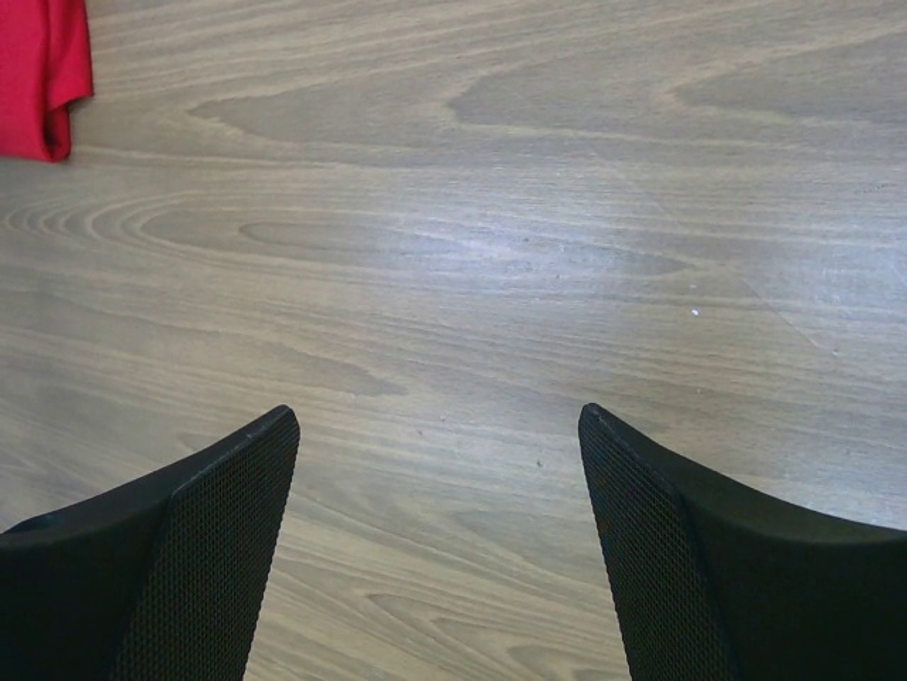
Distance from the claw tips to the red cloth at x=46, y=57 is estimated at 432 mm.
